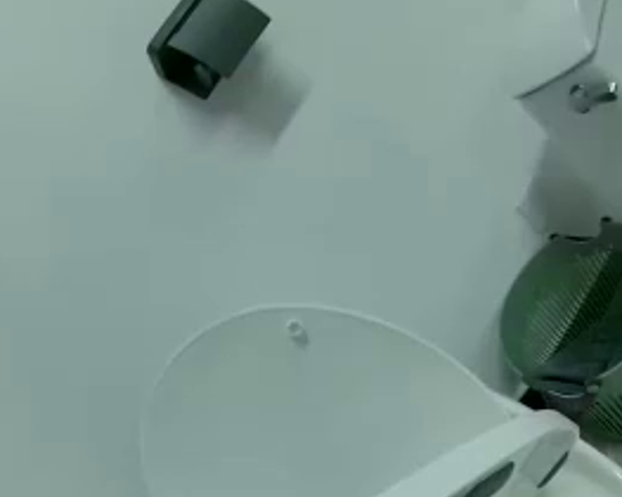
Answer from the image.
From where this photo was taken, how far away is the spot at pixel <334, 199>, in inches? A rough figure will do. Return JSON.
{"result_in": 27}

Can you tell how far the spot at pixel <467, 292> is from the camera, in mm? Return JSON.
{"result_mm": 759}

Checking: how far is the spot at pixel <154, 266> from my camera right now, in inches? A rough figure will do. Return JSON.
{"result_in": 25}

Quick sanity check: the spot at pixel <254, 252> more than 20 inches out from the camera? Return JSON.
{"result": true}

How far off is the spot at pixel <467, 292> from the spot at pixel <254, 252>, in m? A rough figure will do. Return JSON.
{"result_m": 0.45}

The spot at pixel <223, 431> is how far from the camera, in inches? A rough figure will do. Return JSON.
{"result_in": 13}

